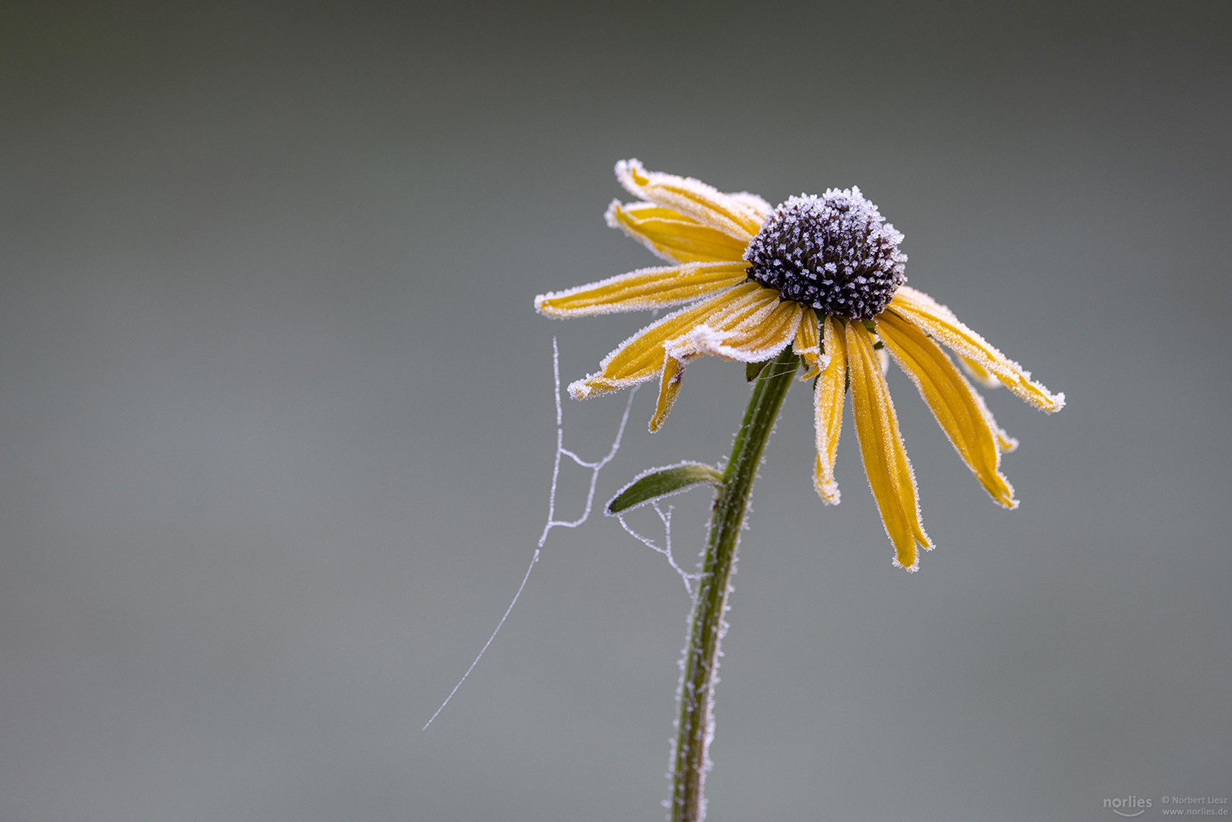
Input: What's the z-distance of the drooping petal seen at (883, 447) from the camera?
Output: about 115 mm
Input: What's the biggest dimension of the drooping petal seen at (883, 447)?
Output: about 25 mm
